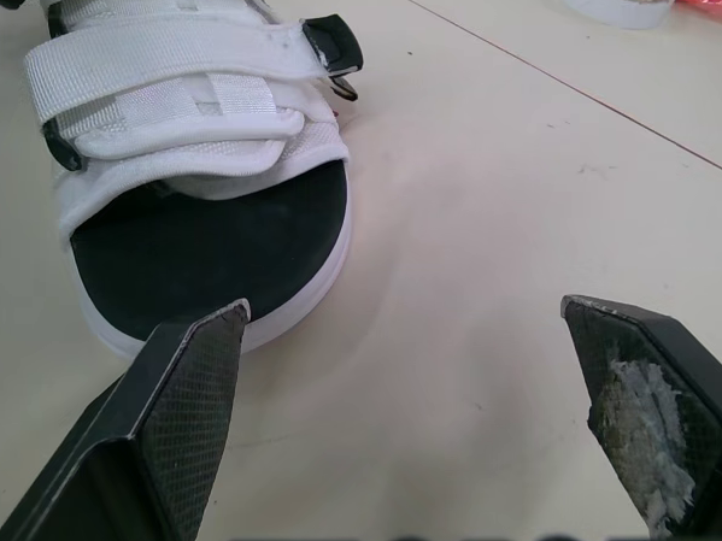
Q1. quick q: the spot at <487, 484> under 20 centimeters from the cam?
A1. Yes.

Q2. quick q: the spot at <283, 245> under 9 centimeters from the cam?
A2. No.

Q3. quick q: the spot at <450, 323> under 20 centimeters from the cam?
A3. Yes.

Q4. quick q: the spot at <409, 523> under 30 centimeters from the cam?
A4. Yes.

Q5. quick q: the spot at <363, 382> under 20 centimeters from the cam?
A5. Yes.

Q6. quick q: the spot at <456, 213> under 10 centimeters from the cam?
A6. No.

